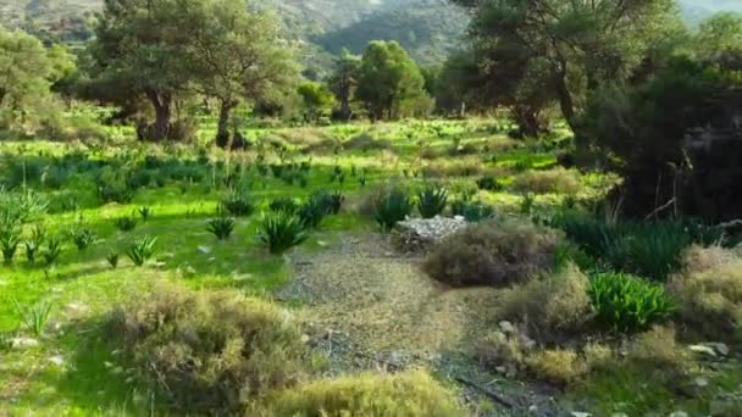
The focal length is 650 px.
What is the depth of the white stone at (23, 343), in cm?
516.8
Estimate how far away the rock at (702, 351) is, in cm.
533.2
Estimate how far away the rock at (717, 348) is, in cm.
543.2
